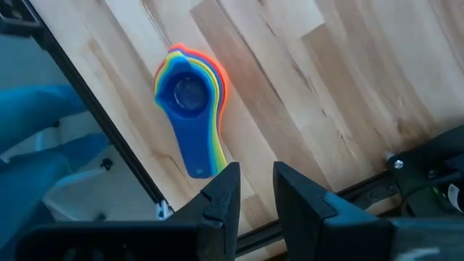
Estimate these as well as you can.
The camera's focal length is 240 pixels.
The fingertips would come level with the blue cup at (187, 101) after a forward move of 6 in.
